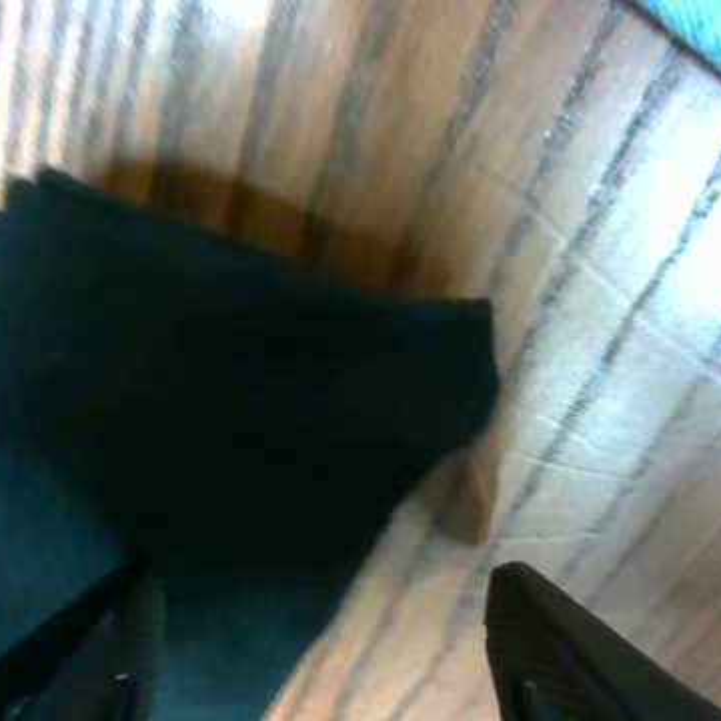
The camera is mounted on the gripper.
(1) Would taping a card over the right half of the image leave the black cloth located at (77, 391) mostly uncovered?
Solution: yes
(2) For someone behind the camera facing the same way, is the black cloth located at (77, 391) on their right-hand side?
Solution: no
